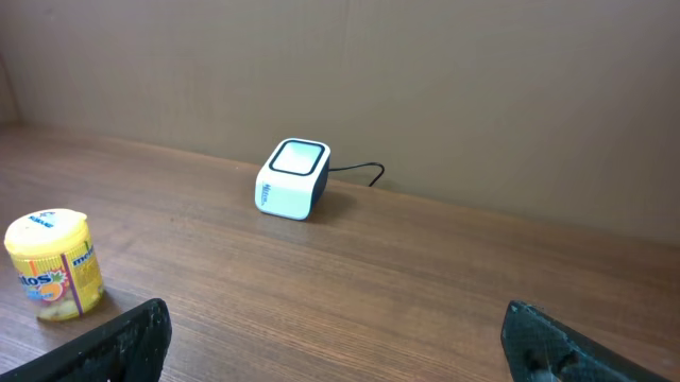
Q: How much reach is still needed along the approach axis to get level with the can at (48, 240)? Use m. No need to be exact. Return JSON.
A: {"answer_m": 0.17}
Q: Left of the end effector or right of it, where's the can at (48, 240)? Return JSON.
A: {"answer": "left"}
